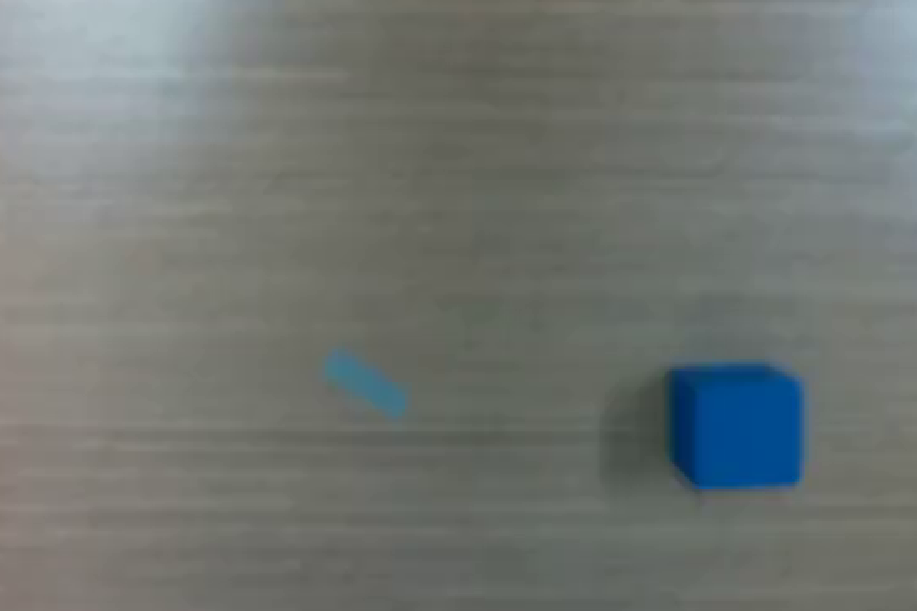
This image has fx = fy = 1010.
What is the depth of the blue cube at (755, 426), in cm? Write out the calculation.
True size ≈ 3.2 cm
Edges: (671, 426), (802, 426)
Size in pixels = 802 − 671 = 131 px
Depth = focal length × true size / size in pixels = 1010 × 3.2 / 131 = 24.7 cm
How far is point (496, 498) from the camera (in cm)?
26.6
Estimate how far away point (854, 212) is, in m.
0.260
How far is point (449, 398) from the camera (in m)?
0.260
